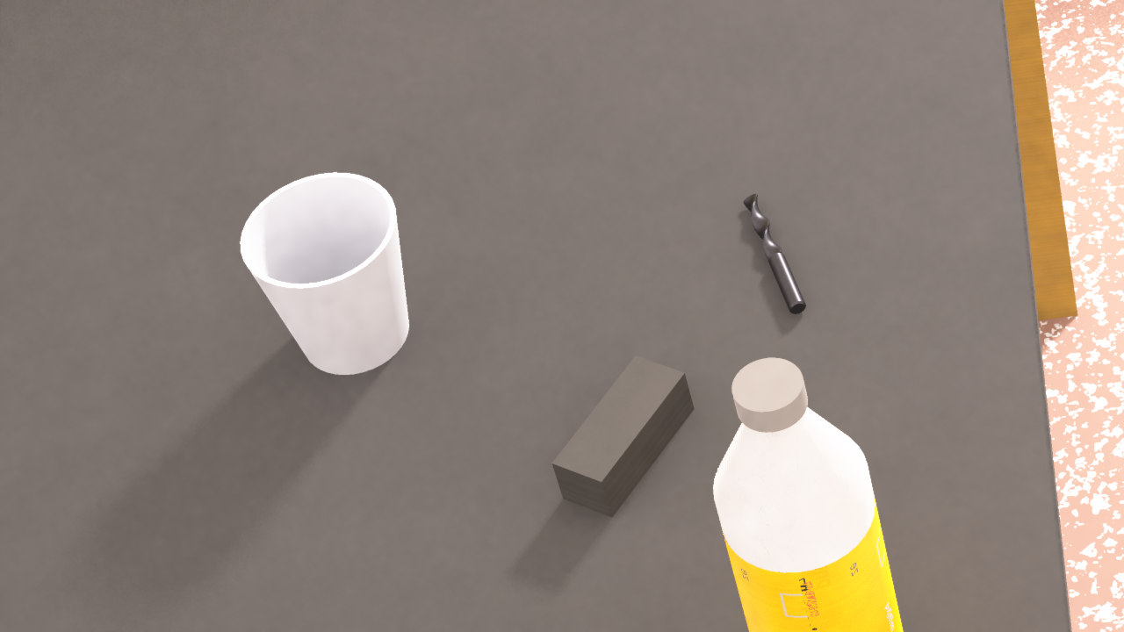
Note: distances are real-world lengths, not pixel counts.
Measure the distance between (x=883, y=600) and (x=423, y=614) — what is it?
0.832 feet

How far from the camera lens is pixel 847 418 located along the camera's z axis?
5.406 ft

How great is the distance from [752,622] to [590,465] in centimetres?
17.2

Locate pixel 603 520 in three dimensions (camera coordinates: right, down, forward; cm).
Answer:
(2.0, 10.0, 163.4)

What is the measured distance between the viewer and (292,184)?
172.8 cm

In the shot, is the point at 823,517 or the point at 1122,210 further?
the point at 1122,210

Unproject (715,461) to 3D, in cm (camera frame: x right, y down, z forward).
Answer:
(7.5, 7.1, 164.6)

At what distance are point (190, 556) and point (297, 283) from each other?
6.47 inches

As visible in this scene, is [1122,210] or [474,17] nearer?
[474,17]

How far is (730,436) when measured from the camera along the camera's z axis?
165.5 centimetres

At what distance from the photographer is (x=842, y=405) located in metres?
1.654

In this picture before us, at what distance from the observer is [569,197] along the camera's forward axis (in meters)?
1.794

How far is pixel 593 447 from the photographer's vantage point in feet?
5.354

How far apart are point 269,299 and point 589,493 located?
20.4 cm

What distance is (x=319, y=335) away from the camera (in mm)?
1710

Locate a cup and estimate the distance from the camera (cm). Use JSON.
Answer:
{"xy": [327, 247], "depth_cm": 175.2}

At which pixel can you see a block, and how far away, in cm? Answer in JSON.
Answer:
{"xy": [623, 436], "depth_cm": 163.3}

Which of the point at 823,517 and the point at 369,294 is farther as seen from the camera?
the point at 369,294

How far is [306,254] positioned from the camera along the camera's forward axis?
1.750m
